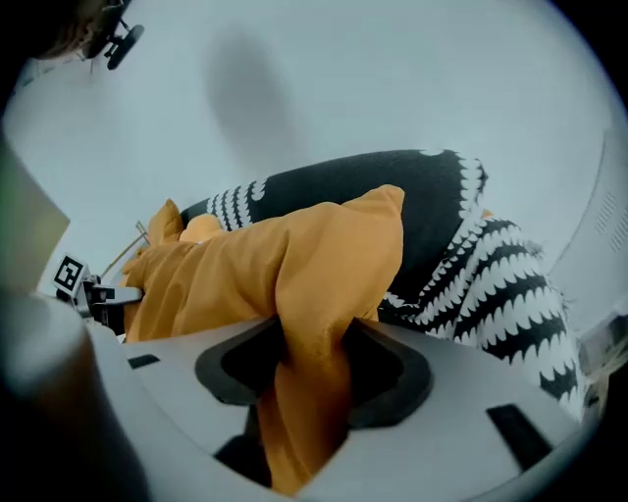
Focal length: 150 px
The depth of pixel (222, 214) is 446 mm.
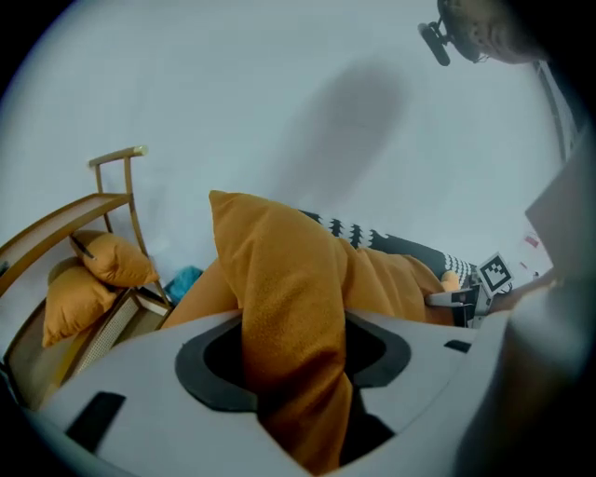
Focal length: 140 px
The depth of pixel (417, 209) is 357 mm.
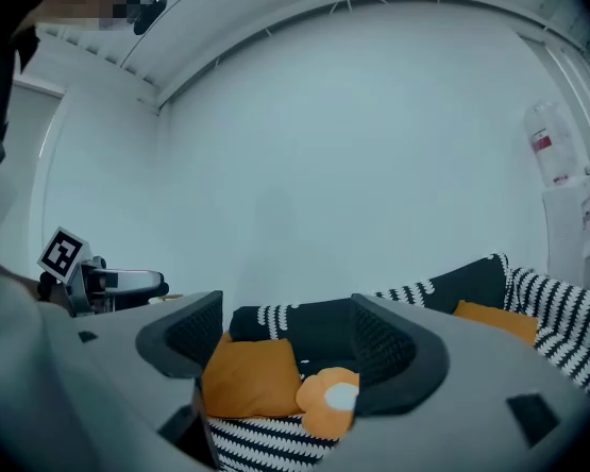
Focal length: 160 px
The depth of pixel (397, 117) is 557 mm.
